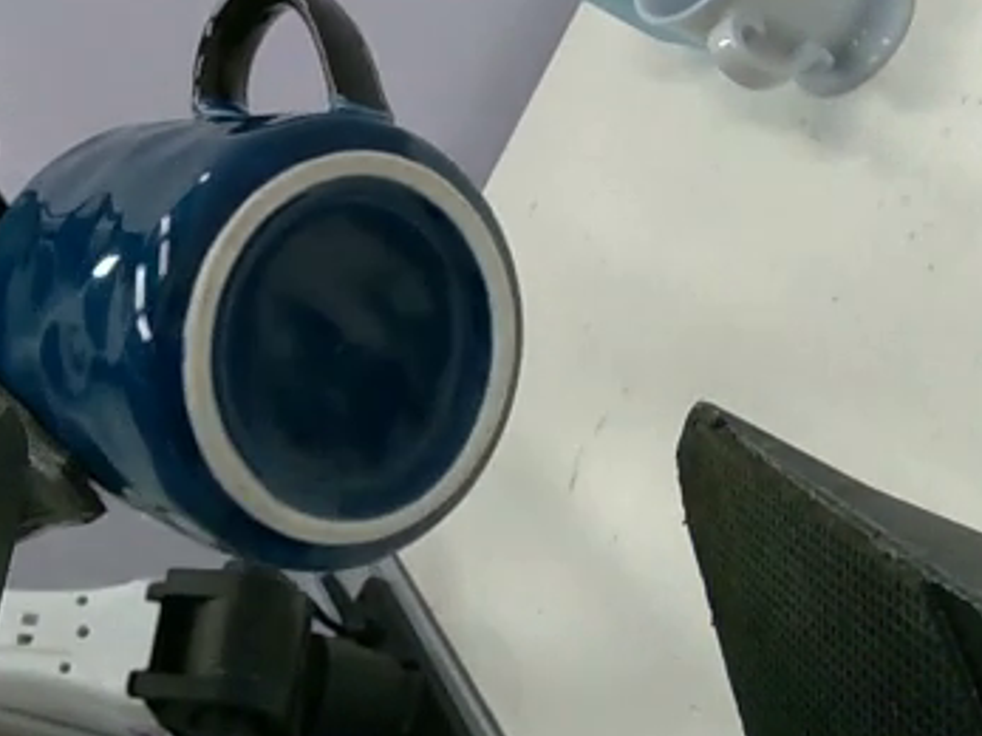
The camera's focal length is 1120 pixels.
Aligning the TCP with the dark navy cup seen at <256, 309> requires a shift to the left.
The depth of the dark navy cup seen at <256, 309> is 16.2 cm.
